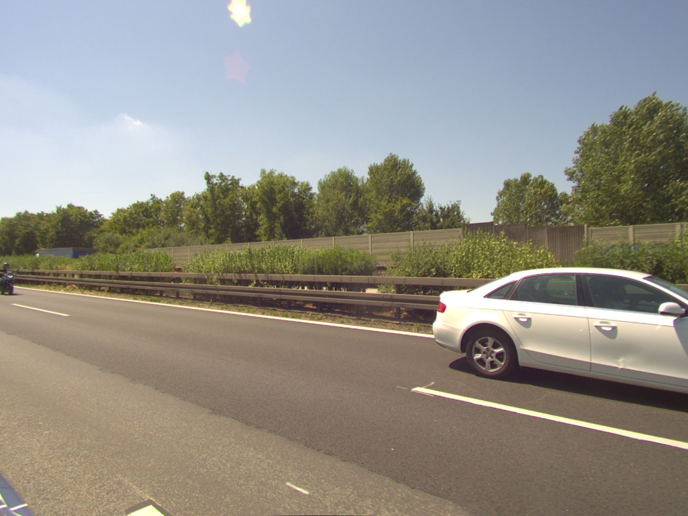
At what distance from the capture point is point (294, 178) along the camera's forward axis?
47798mm

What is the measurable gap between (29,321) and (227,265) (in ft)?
19.7

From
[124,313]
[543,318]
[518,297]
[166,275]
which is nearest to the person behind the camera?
[543,318]

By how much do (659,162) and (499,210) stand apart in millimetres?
14738

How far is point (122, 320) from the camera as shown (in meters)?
11.7

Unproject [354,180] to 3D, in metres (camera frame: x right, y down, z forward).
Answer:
(1.26, -8.99, 51.35)

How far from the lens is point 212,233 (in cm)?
5961

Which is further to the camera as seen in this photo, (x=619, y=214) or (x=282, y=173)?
(x=282, y=173)

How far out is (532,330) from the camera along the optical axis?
210 inches

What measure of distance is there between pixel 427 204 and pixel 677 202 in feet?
55.2

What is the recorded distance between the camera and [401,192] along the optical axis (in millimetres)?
50579

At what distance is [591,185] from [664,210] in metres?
4.60

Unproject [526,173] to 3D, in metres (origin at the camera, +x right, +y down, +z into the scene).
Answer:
(17.64, -7.96, 42.34)

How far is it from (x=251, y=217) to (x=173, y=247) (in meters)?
13.0

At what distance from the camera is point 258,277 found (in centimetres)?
1396

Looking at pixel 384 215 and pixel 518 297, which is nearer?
pixel 518 297

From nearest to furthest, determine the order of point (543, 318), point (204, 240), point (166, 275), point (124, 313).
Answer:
point (543, 318) < point (124, 313) < point (166, 275) < point (204, 240)

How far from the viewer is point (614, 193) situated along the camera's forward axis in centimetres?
3099

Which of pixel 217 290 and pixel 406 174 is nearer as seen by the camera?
pixel 217 290

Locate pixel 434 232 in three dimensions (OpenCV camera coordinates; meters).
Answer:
(6.69, -1.88, 32.47)

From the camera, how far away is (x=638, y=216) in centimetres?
3334

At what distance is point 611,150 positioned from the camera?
32.2 metres

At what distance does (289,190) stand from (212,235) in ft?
60.5
